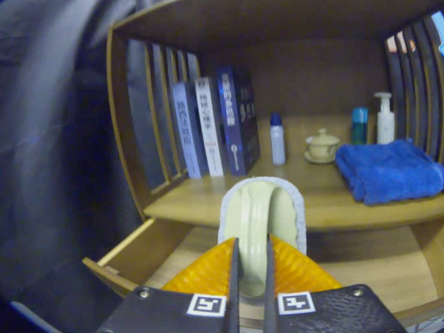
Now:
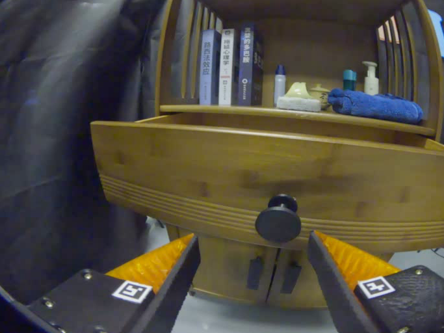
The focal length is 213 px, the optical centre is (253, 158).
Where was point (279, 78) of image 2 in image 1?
[275, 131]
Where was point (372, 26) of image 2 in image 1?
[380, 38]
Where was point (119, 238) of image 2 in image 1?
hidden
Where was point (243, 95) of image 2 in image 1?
[235, 165]
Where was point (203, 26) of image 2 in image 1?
[171, 76]
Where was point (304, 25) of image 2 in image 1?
[296, 47]
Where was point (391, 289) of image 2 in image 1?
on the gripper
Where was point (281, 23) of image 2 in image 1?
[267, 48]
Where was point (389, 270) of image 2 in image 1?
on the gripper
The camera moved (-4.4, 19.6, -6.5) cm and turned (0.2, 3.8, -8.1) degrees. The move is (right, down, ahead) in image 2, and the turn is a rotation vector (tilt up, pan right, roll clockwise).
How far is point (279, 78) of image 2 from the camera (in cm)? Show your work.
Match in image 1: (275, 131)
Lens distortion: too large to triangulate
Depth by eye ~ 56.4 cm
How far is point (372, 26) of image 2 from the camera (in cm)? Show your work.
Match in image 1: (380, 38)
Lens distortion: too large to triangulate
Depth by eye ~ 51.0 cm
